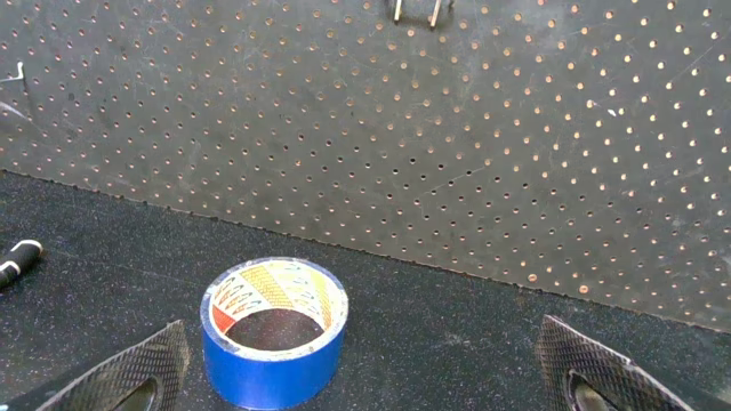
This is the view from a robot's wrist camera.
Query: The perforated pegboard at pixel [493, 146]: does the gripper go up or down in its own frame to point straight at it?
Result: The gripper should go down.
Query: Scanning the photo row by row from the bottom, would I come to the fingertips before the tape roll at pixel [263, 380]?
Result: No.
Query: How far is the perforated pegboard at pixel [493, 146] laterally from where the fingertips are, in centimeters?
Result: Maybe 10.6 centimeters to the right.
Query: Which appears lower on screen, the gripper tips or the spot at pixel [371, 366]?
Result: The spot at pixel [371, 366] is lower in the photo.
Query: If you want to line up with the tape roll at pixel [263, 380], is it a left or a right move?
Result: Left, as far as I can tell.
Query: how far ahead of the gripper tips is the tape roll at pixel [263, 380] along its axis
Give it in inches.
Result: Still 2.6 inches.
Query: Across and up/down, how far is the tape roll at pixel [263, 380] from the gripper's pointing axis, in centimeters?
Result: It's 5.8 centimeters to the left and 11.2 centimeters down in the gripper's frame.
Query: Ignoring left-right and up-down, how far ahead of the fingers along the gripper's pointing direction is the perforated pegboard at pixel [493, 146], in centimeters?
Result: Close to 23.4 centimeters.
